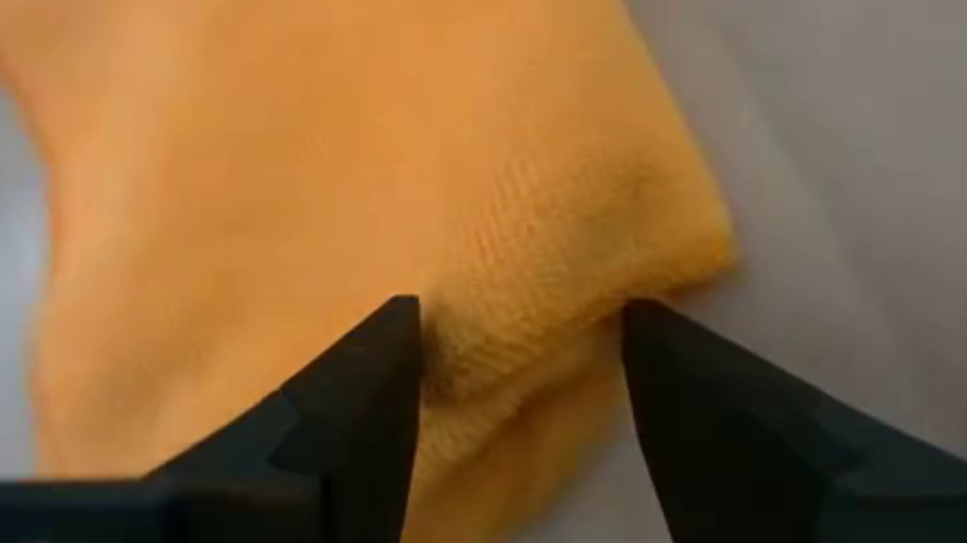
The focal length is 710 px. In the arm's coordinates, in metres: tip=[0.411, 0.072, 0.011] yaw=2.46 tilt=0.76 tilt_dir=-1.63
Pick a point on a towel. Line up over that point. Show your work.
Towel: pixel (284, 3)
Spot straight below the gripper: (543, 328)
Offset right in the image ≈ -0.057 m
Offset up in the image ≈ 0.068 m
Image right, in the arm's axes = (cos(yaw), sin(yaw)) = (cos(2.46), sin(2.46)) = (-0.777, 0.630)
Image up, in the arm's axes = (-sin(yaw), cos(yaw)) = (-0.630, -0.777)
Move = offset right · image right + offset up · image up = -0.057 · (-0.777, 0.630) + 0.068 · (-0.630, -0.777) = (0.001, -0.089) m
New position = tip + move = (0.411, 0.072) + (0.001, -0.089) = (0.412, -0.017) m
Length of the move = √(0.001² + (-0.089)²) = 0.089 m
Already lined up (within 0.02 m)? 0.089 ≥ 0.02, so no
